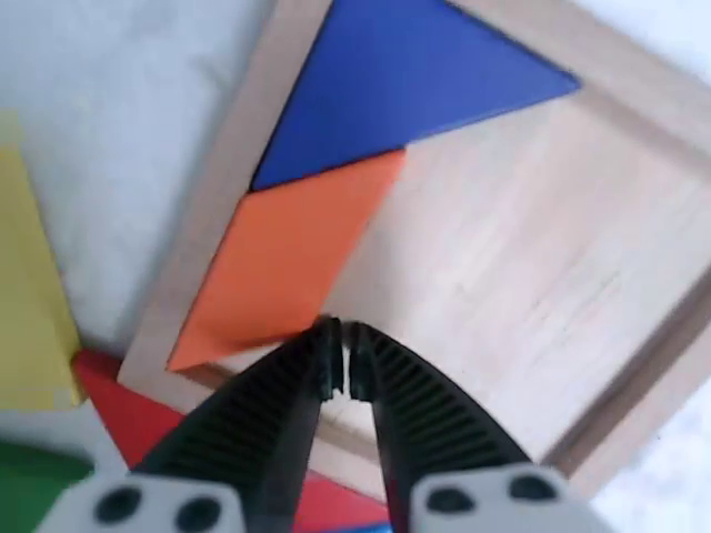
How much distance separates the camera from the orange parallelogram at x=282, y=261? Seen from the camera, the orange parallelogram at x=282, y=261 lies at a depth of 11.2 centimetres.
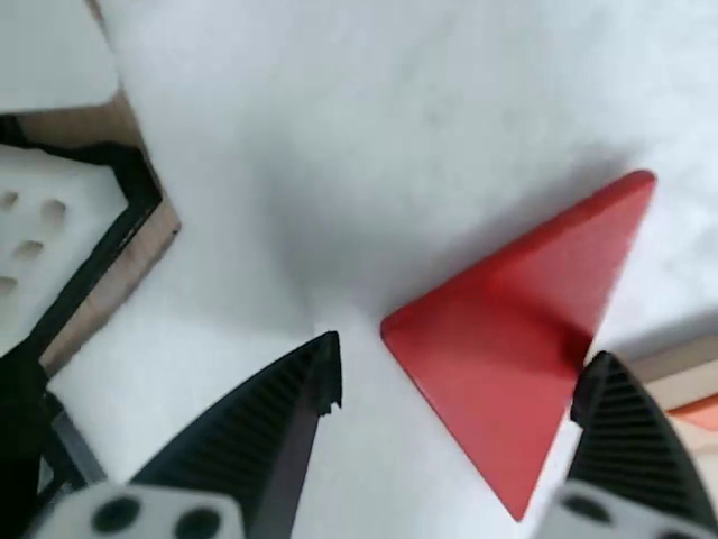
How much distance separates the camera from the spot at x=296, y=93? Seen from the camera, the spot at x=296, y=93 lies at a depth of 10.3 centimetres.
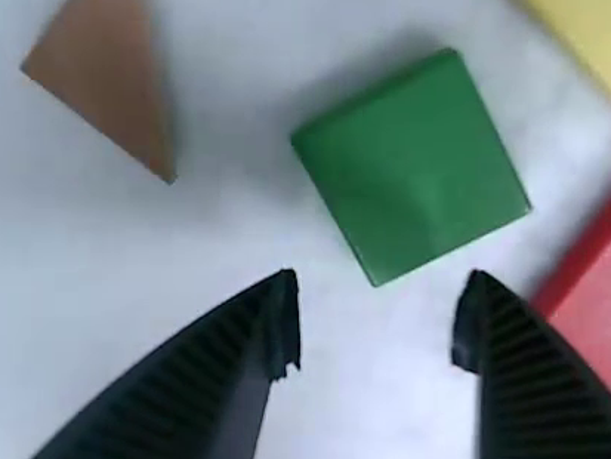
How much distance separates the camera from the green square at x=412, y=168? Seen from the camera, the green square at x=412, y=168 lies at a depth of 12.7 centimetres.
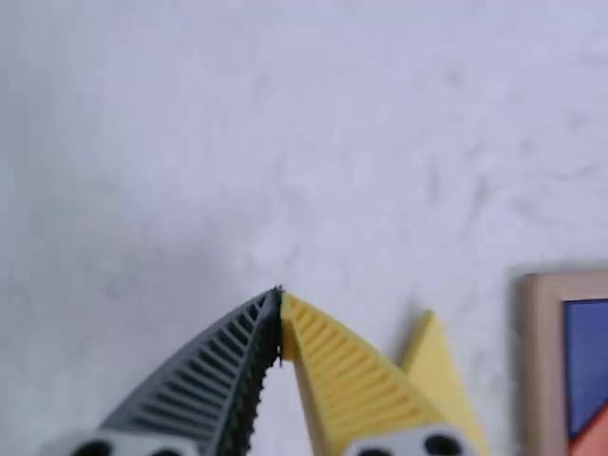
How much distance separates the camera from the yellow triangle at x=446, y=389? Seen from the camera, the yellow triangle at x=446, y=389 lies at a depth of 15.1 centimetres.
